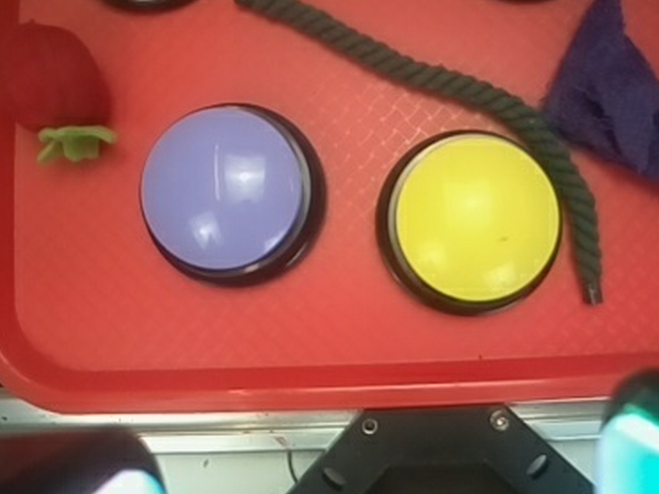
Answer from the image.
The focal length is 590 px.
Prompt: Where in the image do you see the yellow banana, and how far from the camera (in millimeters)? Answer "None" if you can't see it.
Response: None

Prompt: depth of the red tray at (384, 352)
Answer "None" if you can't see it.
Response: Approx. 287 millimetres.

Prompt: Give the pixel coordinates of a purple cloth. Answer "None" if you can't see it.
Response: (635, 114)

